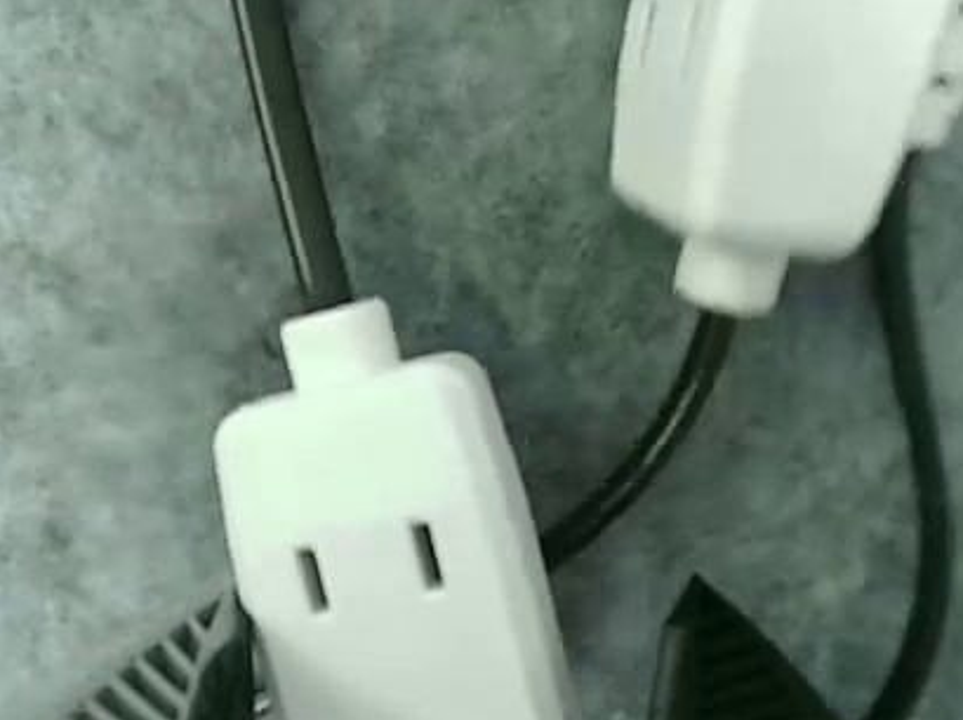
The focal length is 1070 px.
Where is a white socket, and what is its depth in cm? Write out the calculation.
Pixel: (387, 660)
Opposite edges: (255, 621), (537, 548)
Span in the image = sqrt((537 - 255)**2 + (621 - 548)**2) = 291 px
Real span ~ 2.8 cm
Depth = focal length * real span / span in the image = 1070 * 2.8 / 291 = 10.3 cm
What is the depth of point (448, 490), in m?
0.09
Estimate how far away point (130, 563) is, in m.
0.12
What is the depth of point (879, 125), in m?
0.08
